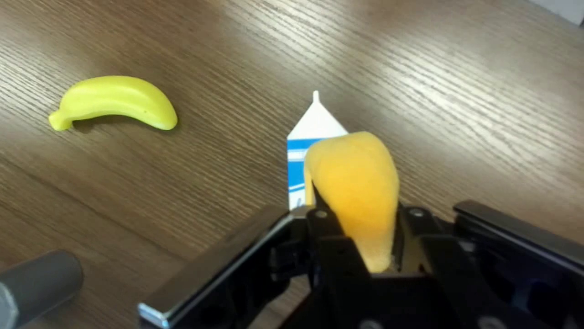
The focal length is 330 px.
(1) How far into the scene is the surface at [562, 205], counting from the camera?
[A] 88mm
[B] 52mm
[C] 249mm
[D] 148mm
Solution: C
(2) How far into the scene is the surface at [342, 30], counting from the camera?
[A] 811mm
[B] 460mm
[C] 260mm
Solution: C
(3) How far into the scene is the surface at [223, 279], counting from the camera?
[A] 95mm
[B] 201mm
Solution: A
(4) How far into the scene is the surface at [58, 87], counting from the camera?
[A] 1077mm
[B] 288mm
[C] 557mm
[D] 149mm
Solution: B
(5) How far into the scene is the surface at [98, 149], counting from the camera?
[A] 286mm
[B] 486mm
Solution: A
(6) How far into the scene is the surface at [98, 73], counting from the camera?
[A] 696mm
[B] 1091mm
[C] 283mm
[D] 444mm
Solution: C
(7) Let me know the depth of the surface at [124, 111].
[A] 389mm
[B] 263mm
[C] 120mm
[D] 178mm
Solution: B
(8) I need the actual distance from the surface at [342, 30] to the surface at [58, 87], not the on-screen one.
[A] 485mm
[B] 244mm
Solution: B
